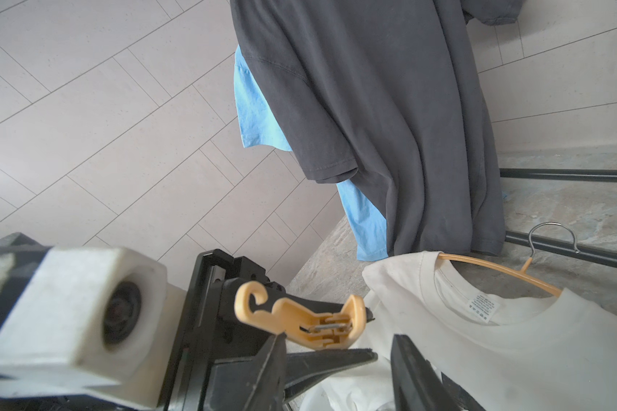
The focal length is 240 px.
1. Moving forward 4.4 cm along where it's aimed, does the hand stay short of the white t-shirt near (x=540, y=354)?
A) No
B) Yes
B
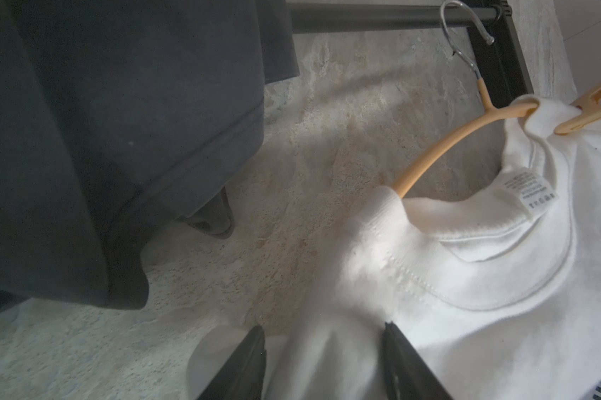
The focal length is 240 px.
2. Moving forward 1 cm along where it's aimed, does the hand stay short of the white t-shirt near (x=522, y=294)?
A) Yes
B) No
A
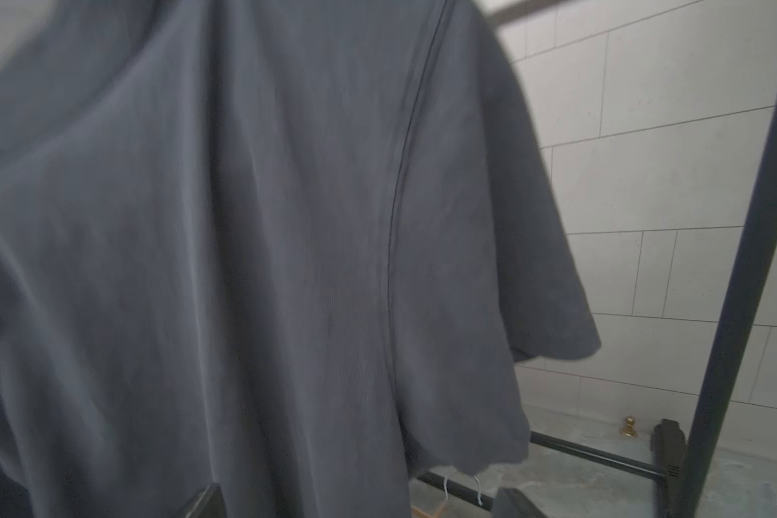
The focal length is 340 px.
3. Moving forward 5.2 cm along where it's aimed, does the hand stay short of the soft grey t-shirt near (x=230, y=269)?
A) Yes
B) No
A
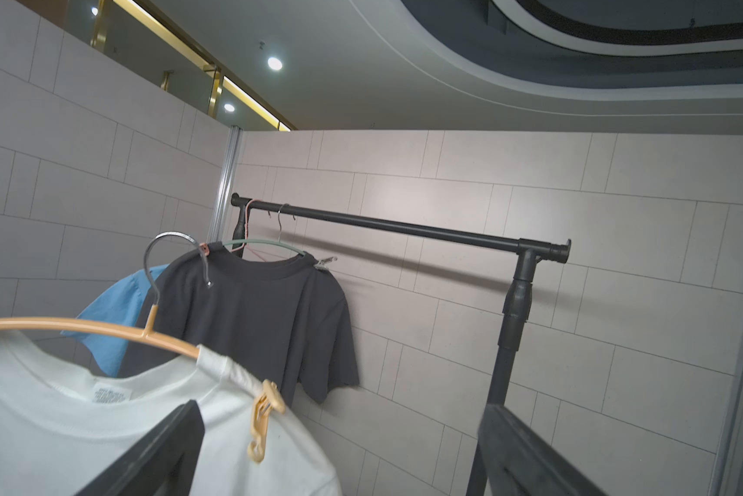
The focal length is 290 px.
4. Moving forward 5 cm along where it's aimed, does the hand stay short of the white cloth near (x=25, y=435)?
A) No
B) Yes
B
